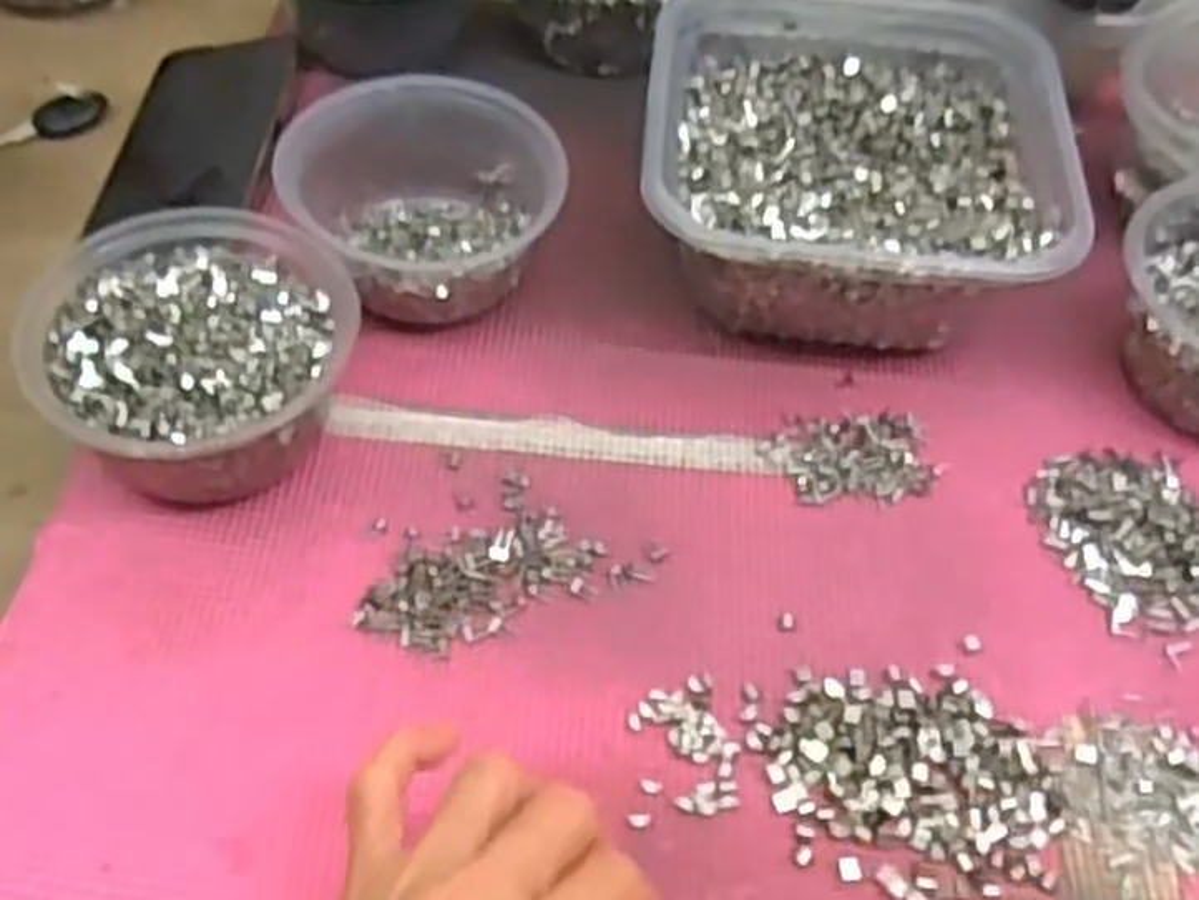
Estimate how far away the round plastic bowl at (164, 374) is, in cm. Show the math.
Edge pixels: (12, 337), (357, 337)
Actual size ≈ 13.0 cm
Size in pixels = 357 − 12 = 345 px
Focal length ≈ 1240 px
Depth = focal length × actual size / size in pixels = 1240 × 13.0 / 345 = 46.7 cm
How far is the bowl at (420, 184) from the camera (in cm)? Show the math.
Edge pixels: (272, 184), (568, 184)
Actual size ≈ 12.4 cm
Size in pixels = 568 − 272 = 296 px
Depth = focal length × actual size / size in pixels = 1240 × 12.4 / 296 = 51.9 cm
